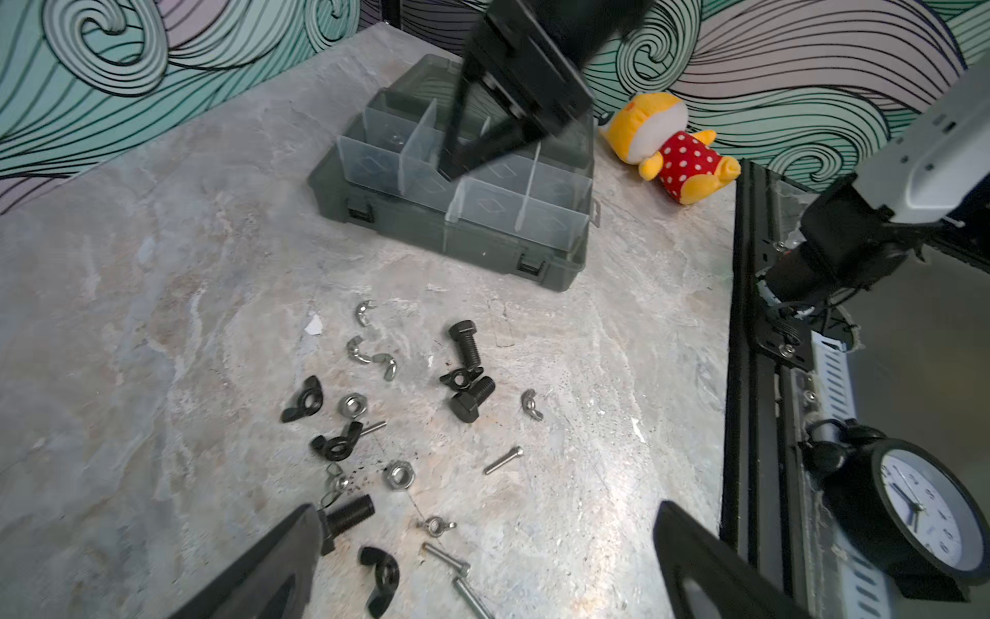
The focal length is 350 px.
[INFO] the silver nut at (400, 473) horizontal side vs hand: left
[INFO] the thin silver screw at (462, 587) horizontal side vs hand: left
[INFO] the black bolt at (465, 403) horizontal side vs hand: left
[INFO] end effector to the black bolt at (465, 403) axial: 7 inches
[INFO] tool tip to the thin silver screw at (462, 587) along axis: 3 inches
[INFO] the silver nut at (400, 473) forward distance from tips along the approach axis: 5 inches
